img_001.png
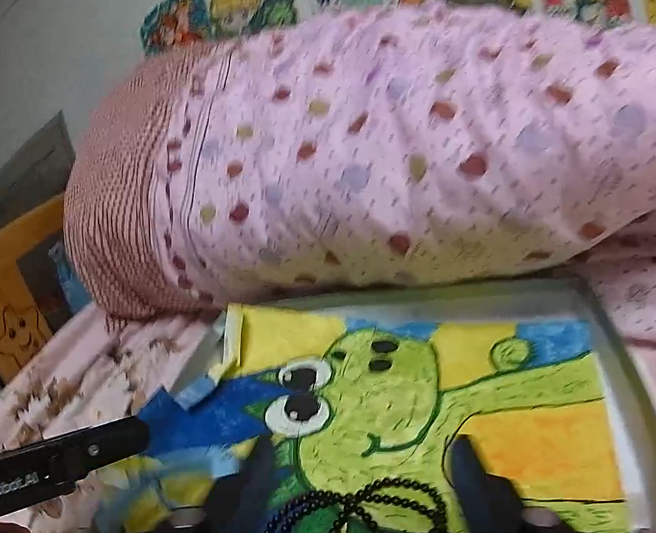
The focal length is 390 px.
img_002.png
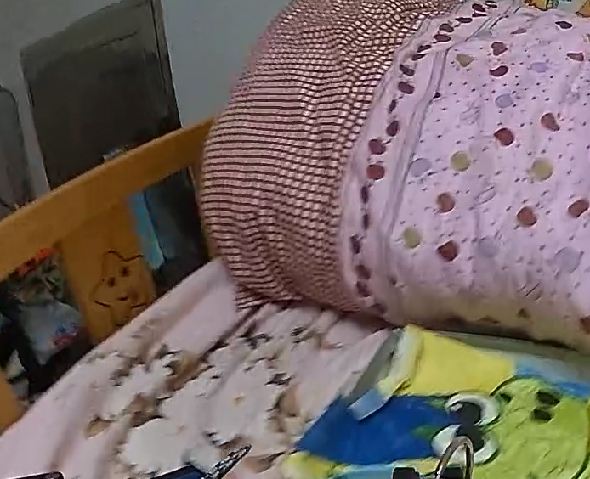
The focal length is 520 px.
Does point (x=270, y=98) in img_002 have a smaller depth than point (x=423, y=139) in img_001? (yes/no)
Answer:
No
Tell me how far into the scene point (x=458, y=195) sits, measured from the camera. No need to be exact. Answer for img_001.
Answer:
9 inches
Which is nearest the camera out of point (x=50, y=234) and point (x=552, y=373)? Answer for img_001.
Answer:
Point (x=552, y=373)
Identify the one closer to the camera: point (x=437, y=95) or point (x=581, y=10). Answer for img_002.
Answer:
Point (x=437, y=95)
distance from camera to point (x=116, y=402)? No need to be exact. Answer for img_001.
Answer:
14 inches
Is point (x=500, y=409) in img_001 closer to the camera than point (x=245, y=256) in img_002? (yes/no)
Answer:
Yes
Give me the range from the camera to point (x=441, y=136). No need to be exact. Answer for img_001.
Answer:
9 inches
